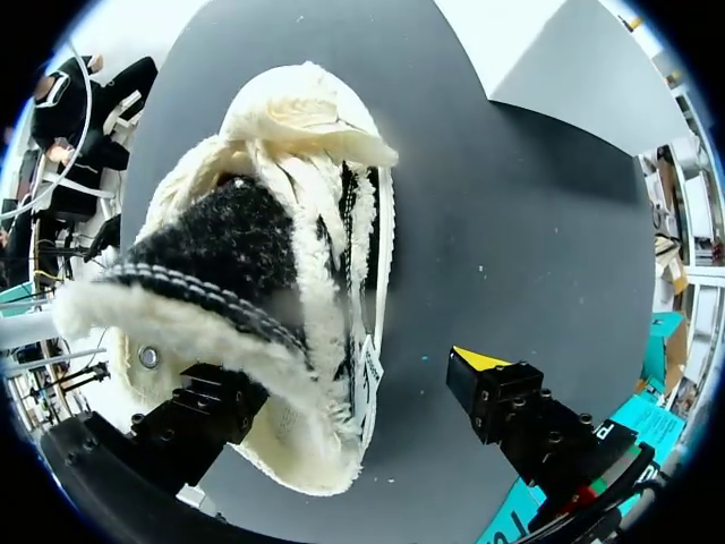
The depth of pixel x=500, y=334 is 15 cm.
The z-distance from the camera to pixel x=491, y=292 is 14 cm.
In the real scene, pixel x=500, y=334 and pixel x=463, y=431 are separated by 8 cm, point to point.
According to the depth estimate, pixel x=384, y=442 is 15 cm from the camera.
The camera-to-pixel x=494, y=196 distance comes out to 14 cm.
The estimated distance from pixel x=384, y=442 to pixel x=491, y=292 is 14 cm.
